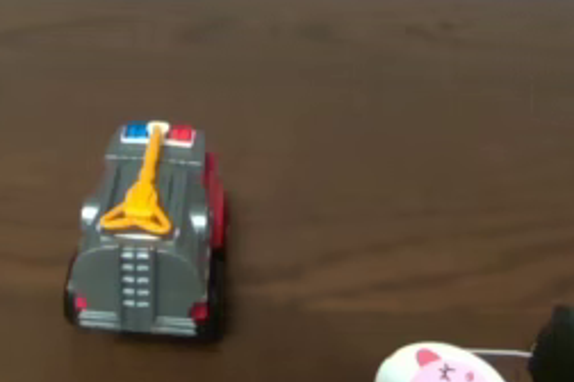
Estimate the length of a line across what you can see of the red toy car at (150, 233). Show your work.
True size ≈ 8.6 cm
Opposite edges: (141, 333), (161, 120)
Apparent size = sqrt((161 - 141)^2 + (333 - 120)^2) = 214 px
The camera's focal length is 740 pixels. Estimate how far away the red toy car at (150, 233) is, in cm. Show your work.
Depth = focal length * true size / apparent size = 740 * 8.6 / 214 = 29.7 cm
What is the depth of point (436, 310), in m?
0.319
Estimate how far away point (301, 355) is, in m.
0.298
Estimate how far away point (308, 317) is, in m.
0.316
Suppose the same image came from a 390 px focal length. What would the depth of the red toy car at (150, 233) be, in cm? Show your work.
Depth = focal length * true size / apparent size = 390 * 8.6 / 214 = 15.7 cm
